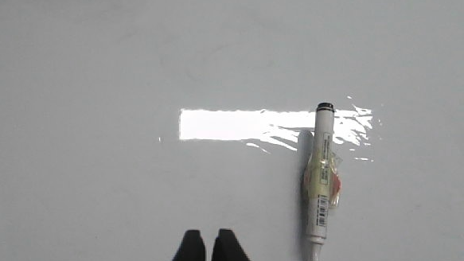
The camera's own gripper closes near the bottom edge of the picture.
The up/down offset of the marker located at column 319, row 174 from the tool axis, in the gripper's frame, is 0.057 meters down.
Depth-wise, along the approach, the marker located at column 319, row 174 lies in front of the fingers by 0.182 meters.
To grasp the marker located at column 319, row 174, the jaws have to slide right.
